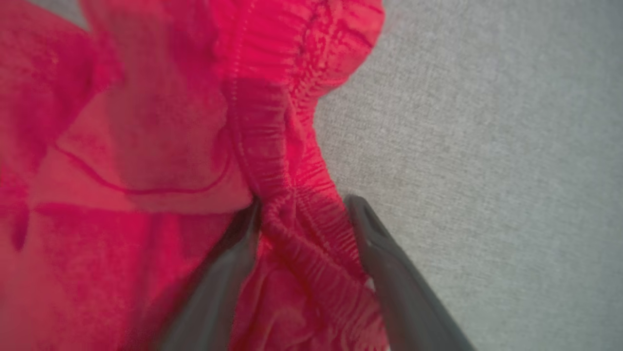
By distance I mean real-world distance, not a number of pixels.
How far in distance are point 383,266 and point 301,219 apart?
0.034 meters

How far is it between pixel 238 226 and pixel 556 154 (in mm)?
159

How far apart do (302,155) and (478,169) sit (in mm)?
81

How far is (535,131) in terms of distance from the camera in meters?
0.113

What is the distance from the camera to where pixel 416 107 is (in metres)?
0.096

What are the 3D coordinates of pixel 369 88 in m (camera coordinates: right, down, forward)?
(0.022, -0.037, 0.091)

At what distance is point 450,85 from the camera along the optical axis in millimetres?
99

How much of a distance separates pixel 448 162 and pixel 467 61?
4.4 centimetres

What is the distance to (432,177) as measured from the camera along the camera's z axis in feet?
0.331

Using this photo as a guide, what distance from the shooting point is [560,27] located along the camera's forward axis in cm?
11.4

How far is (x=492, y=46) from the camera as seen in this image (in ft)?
0.338

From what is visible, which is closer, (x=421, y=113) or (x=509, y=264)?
(x=421, y=113)

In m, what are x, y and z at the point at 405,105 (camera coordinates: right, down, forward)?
(0.038, -0.032, 0.095)

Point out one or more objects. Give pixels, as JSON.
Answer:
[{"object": "red garment", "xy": [146, 146]}]

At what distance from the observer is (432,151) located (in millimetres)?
100

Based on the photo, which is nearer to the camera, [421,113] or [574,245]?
[421,113]

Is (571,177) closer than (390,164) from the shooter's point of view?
No

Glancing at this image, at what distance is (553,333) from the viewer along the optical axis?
135 mm
